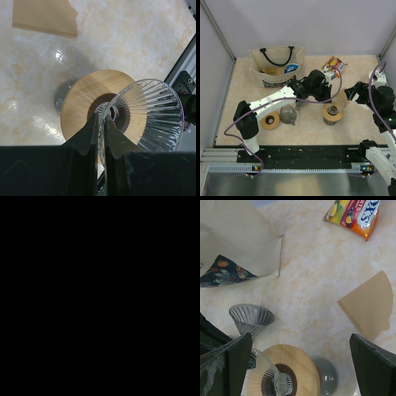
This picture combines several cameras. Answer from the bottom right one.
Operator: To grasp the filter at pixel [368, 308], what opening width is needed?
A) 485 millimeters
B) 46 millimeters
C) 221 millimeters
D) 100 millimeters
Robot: D
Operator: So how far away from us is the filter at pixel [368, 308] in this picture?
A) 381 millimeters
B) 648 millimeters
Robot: A
